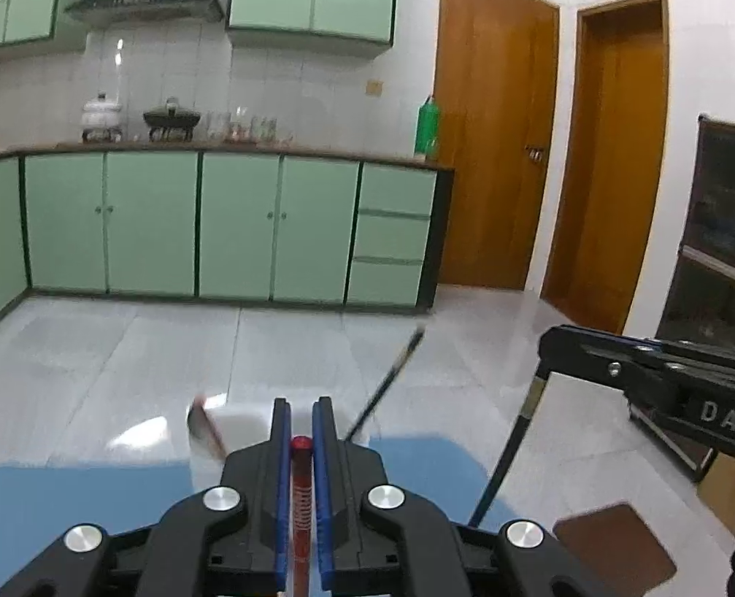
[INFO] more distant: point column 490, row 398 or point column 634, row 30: point column 634, row 30
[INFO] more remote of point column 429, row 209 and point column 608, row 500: point column 429, row 209
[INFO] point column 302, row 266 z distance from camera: 2.10 meters
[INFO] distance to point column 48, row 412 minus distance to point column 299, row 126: -1.24 meters
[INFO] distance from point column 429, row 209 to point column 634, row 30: 1.78 meters
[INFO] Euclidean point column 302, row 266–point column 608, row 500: 1.63 meters
